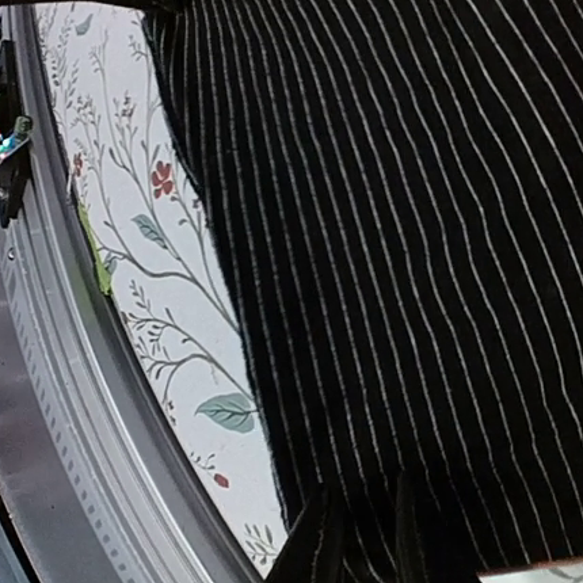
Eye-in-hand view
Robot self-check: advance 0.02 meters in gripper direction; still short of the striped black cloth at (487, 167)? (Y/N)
Y

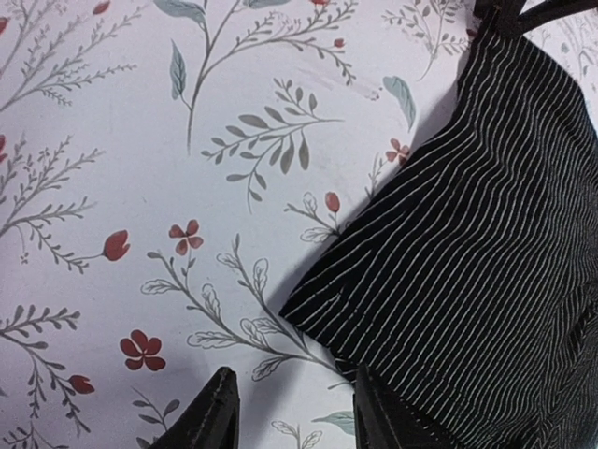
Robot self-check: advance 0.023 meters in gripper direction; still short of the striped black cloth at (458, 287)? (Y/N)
Y

